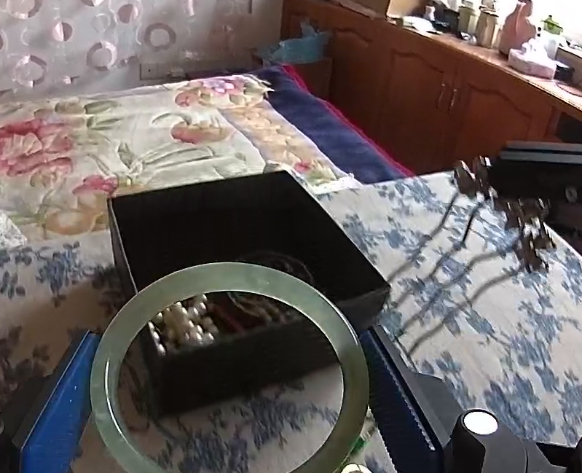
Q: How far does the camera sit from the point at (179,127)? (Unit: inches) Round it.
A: 45 inches
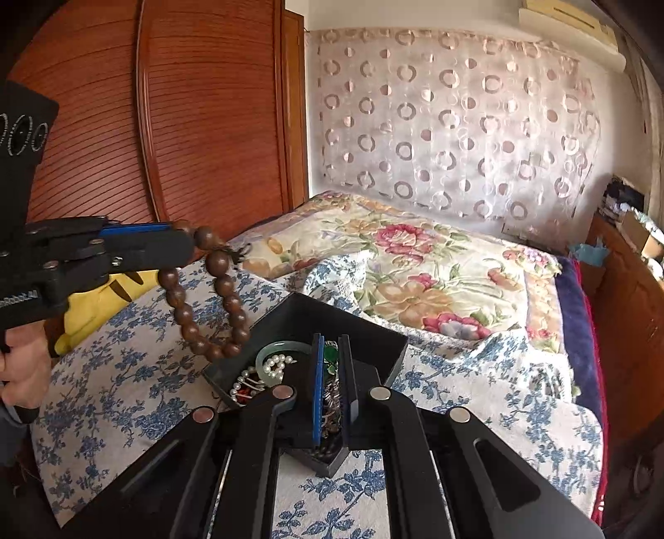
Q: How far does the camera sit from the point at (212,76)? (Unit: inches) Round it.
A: 27 inches
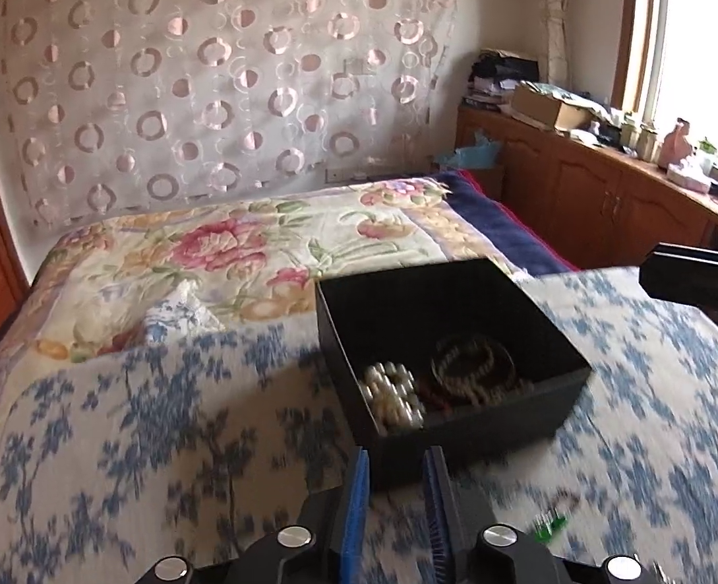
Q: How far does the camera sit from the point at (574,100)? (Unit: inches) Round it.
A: 58 inches
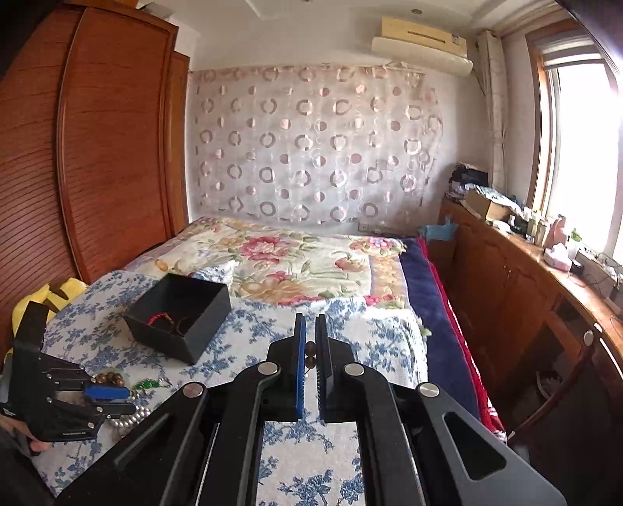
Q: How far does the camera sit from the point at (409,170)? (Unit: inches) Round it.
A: 73 inches
